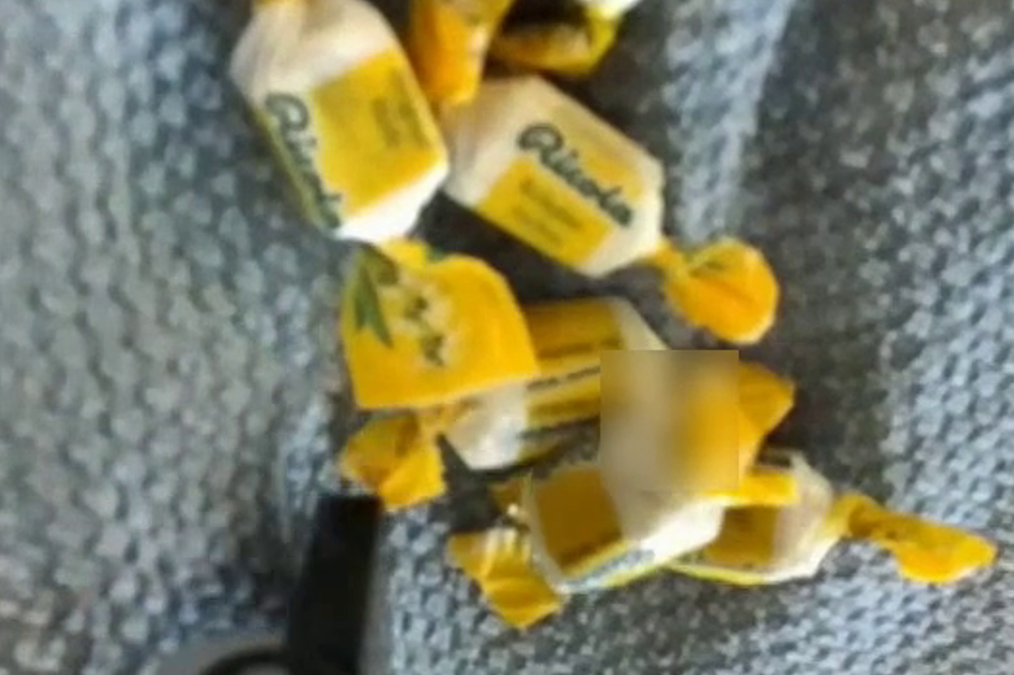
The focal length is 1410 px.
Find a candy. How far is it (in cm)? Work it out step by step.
Pixel: (557, 175)
Endpoints: (577, 269), (649, 155)
Apparent size = √((649 - 577)² + (269 - 155)²) = 135 px
Real size ≈ 1.4 cm
Depth = focal length · real size / apparent size = 1410 · 1.4 / 135 = 14.6 cm
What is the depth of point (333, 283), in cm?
14.7
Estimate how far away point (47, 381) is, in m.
0.137
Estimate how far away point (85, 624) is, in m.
0.145
